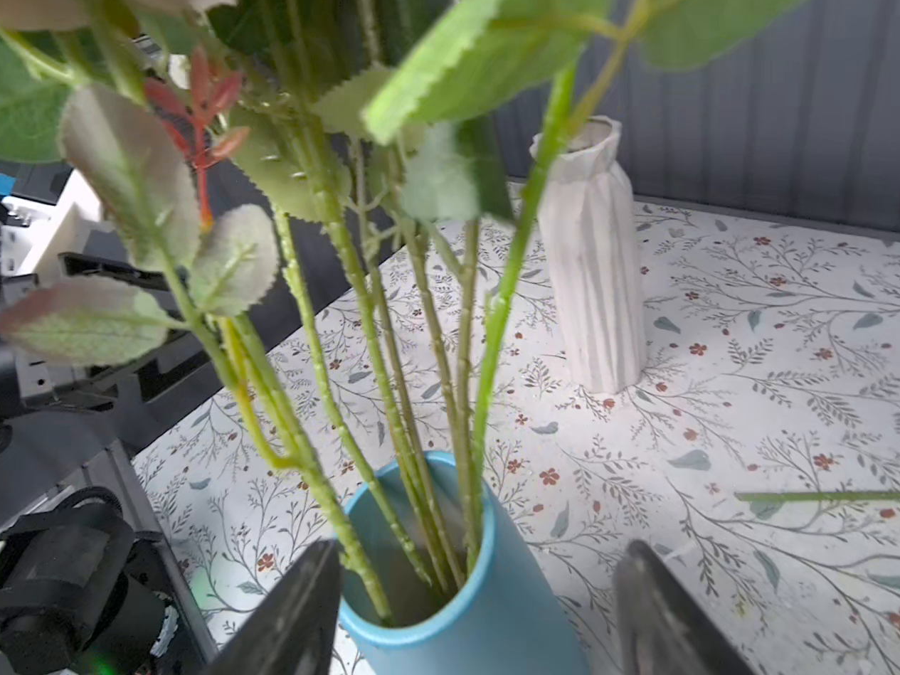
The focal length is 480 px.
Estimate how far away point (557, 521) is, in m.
0.398
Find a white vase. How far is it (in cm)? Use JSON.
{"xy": [586, 214], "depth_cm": 37.0}
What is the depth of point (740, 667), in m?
0.062
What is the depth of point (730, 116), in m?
0.622
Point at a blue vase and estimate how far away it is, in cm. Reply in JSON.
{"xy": [486, 668], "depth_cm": 18.2}
